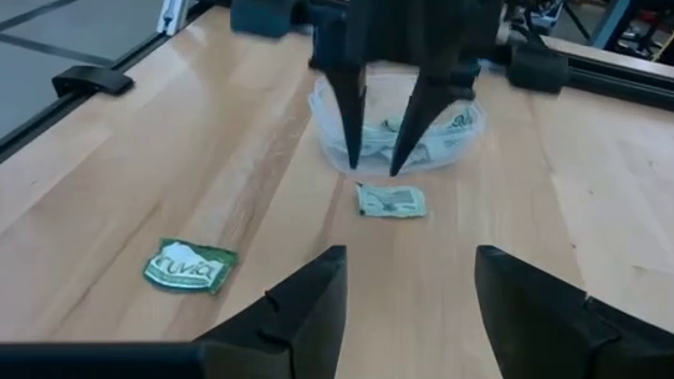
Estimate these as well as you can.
[request] Is the list [the crumpled packet at <192, 267>, the flat packet at <392, 200>] already sorted by image x from largest to smallest, with x growing rightward?
[reply] no
[request] Is the flat packet at <392, 200>'s pixel column index in the image higher than the crumpled packet at <192, 267>'s?
[reply] yes
